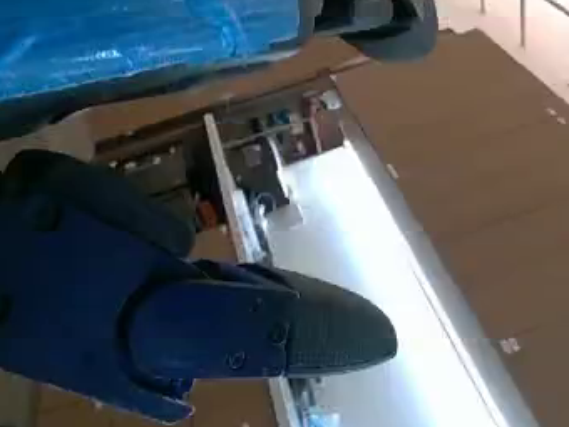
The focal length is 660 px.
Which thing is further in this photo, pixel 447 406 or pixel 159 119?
pixel 159 119

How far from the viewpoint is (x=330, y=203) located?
317.4cm

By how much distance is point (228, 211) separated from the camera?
291.1cm

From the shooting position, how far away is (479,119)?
2885 millimetres

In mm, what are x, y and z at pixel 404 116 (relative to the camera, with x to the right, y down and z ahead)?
(566, -459, 3060)

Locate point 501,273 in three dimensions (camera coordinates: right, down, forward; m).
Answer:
(0.740, 0.205, 2.219)

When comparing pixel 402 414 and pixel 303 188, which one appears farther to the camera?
pixel 303 188

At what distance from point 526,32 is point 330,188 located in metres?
1.652

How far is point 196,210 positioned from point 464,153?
122.8 cm

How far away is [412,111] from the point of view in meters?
3.079

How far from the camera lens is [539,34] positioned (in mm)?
3758

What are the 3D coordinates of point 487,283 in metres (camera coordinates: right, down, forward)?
(0.689, 0.237, 2.205)

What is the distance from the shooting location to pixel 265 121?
3633mm

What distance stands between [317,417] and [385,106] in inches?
62.07

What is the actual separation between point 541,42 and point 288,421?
2.810m

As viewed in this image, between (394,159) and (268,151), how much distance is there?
0.814 metres

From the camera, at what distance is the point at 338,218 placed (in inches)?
121.50

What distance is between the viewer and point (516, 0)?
398.5 centimetres

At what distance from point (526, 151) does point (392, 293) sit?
31.62 inches

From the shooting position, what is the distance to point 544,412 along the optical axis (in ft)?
5.971
